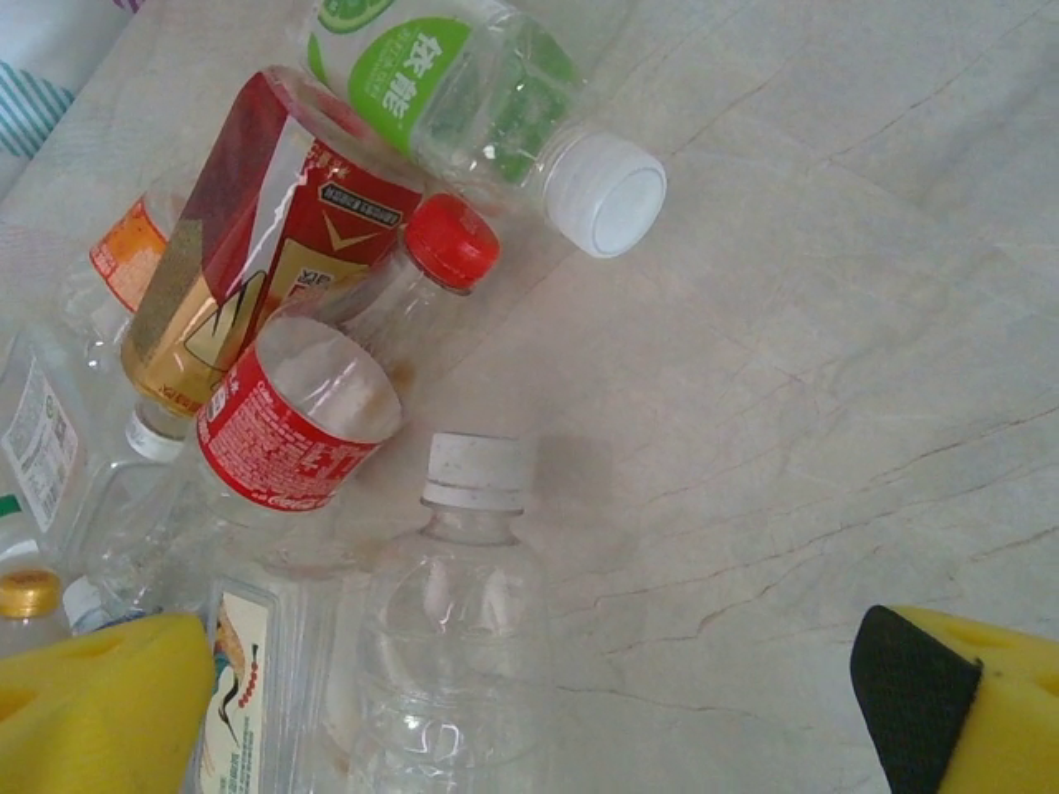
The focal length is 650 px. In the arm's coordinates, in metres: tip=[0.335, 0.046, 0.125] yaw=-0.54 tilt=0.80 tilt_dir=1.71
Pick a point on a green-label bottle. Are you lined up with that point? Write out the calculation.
Green-label bottle: pixel (464, 85)
Where the gripper would land if lowered straight down: (745, 563)
Offset right in the picture ≈ -0.059 m
Offset up in the picture ≈ 0.141 m
Picture right, in the arm's axes = (cos(yaw), sin(yaw)) = (cos(-0.54), sin(-0.54)) = (0.858, -0.514)
Picture up, in the arm's axes = (-sin(yaw), cos(yaw)) = (0.514, 0.858)
Move = offset right × picture right + offset up × picture up = -0.059 × (0.858, -0.514) + 0.141 × (0.514, 0.858) = (0.022, 0.151) m
Goal = tip + move = (0.335, 0.046) + (0.022, 0.151) = (0.357, 0.197) m
Distance to move = √(0.022² + 0.151²) = 0.153 m
Lined up (within 0.02 m)? 0.153 ≥ 0.02, so no
